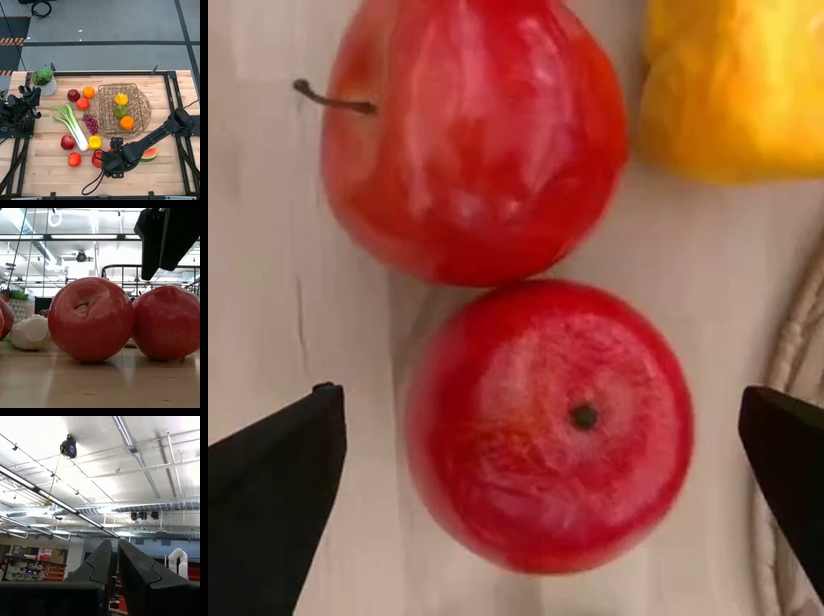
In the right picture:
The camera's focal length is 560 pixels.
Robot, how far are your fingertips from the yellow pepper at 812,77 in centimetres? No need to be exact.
approx 10 cm
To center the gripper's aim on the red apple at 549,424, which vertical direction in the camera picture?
I'd say down.
